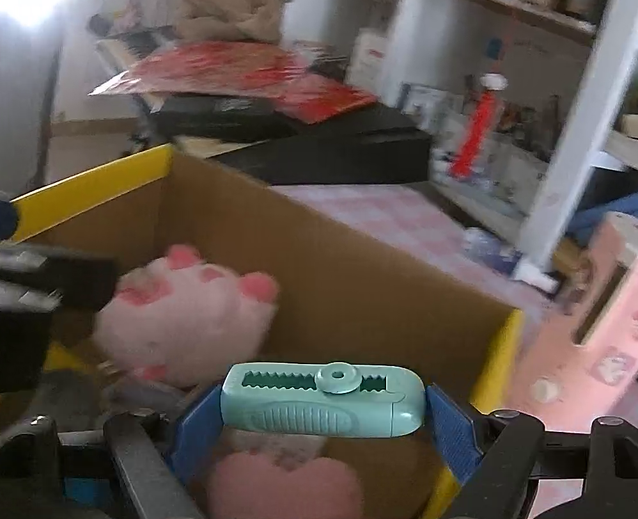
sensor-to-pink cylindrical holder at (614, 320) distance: 25.6 cm.
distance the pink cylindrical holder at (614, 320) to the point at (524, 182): 47.3 cm.
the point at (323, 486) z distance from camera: 18.5 cm.
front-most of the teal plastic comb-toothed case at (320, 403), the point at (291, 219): The teal plastic comb-toothed case at (320, 403).
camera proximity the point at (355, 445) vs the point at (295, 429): The point at (295, 429).
